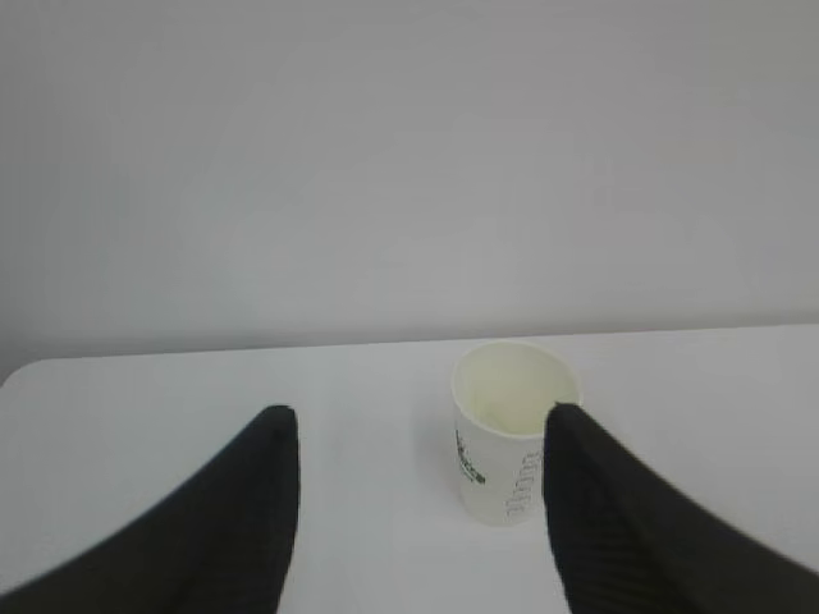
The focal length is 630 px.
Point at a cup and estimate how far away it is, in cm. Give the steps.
Pixel: (507, 383)
Edges: (512, 341), (525, 516)
Size in pixels = √((525 − 512)² + (516 − 341)²) = 175 px
Physical size ≈ 12.6 cm
Distance = focal length × physical size ÷ size in pixels = 630 × 12.6 ÷ 175 = 45.4 cm
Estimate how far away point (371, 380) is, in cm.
57.1
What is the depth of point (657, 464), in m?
0.502
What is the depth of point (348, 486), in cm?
48.1
